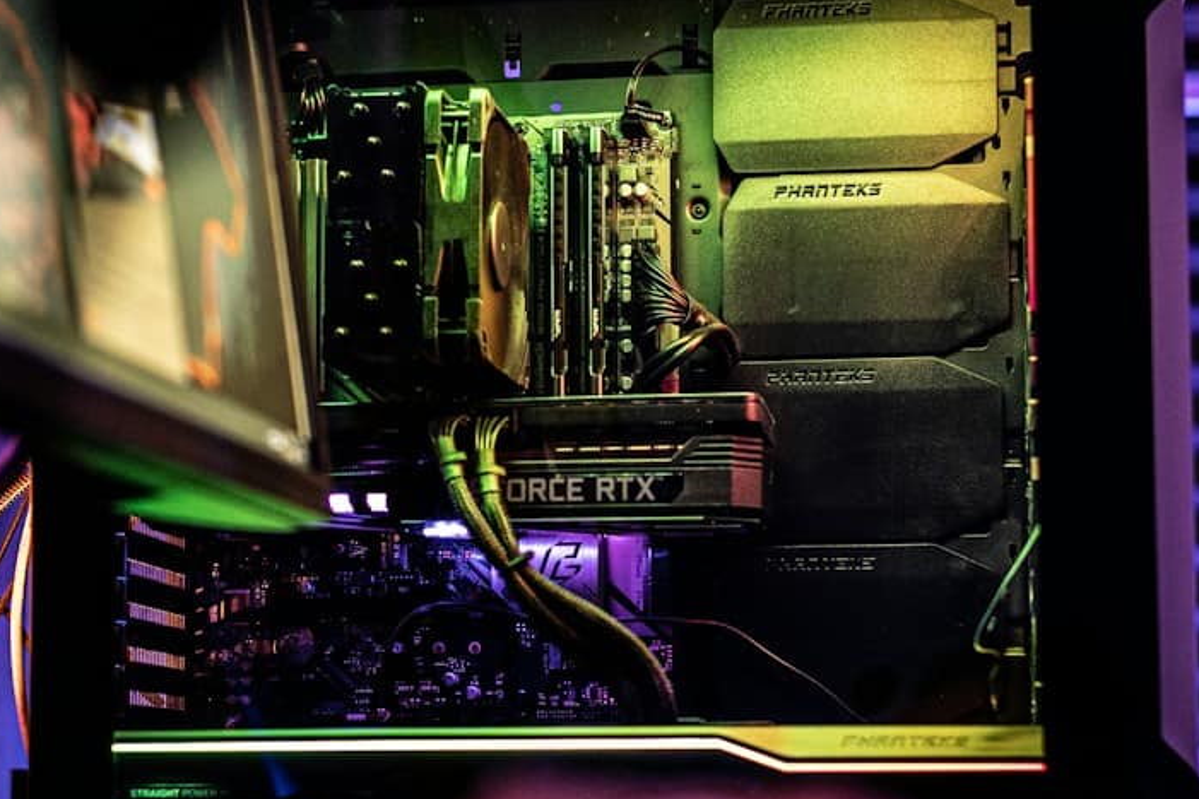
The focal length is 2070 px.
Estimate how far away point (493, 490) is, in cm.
97.4
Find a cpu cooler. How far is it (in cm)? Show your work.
Location: (425, 242)
Opposite edges: (407, 84), (440, 394)
Apparent size = sqrt((440 - 407)^2 + (394 - 84)^2) = 312 px
Real size ≈ 14.6 cm
Distance = focal length * real size / apparent size = 2070 * 14.6 / 312 = 96.9 cm
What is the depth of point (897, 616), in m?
1.057
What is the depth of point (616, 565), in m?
1.091
